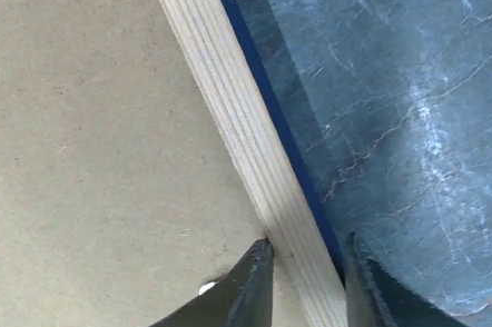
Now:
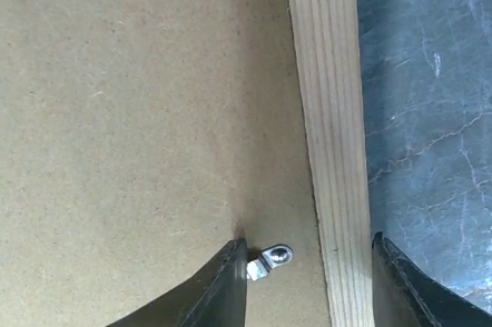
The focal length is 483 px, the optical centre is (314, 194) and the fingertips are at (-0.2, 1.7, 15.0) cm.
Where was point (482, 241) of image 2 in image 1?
[474, 242]
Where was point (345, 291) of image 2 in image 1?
[318, 302]
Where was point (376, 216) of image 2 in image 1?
[346, 229]
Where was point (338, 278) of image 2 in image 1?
[306, 288]
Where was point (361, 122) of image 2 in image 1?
[269, 122]
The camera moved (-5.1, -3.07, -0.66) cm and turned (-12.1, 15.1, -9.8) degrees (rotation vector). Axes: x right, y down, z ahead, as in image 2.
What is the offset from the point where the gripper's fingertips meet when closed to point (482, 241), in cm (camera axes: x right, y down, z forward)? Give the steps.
Same point in image 1: (474, 242)
Lens distortion: small
Corrected for the turn = (474, 242) rotated by (12.1, -15.1, 9.8) degrees = (340, 154)
Parallax in x = 340 - 482 = -142 px
Pixels from centre = 340 - 314 = 26 px
Depth = (focal length * move right - pixels from centre * move ahead) / parallax = (483 * (-5.1) - 26 * (-0.66)) / (-142) = (-2463.3 - (-17.16)) / (-142) = -2446.14 / (-142) = 17.2 cm
Right of the camera = (x - centre x) * depth / focal length = (482 - 314) * 17.2 / 483 = 6.0 cm
Down from the camera = (y - centre y) * depth / focal length = (241 - 194) * 17.2 / 483 = 1.7 cm
From the fingertips = (right, down, depth) - fingertips = (6.0, 1.7, 17.2) - (-0.2, 1.7, 15.0) = (6.2, 0.0, 2.2) cm
Between the fingers? no
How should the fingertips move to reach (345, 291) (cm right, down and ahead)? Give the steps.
Same point in image 1: (318, 302)
Lens distortion: small
Corrected for the turn = (318, 302) rotated by (12.1, -15.1, 9.8) degrees = (179, 188)
Parallax in x = 179 - 345 = -166 px
Pixels from centre = 179 - 314 = -135 px
Depth = (focal length * move right - pixels from centre * move ahead) / parallax = (483 * (-5.1) - (-135) * (-0.66)) / (-166) = (-2463.3 - 89.1) / (-166) = -2552.4 / (-166) = 15.4 cm
Right of the camera = (x - centre x) * depth / focal length = (345 - 314) * 15.4 / 483 = 1.0 cm
Down from the camera = (y - centre y) * depth / focal length = (291 - 194) * 15.4 / 483 = 3.1 cm
From the fingertips = (right, down, depth) - fingertips = (1.0, 3.1, 15.4) - (-0.2, 1.7, 15.0) = (1.2, 1.4, 0.4) cm
Between the fingers? maybe
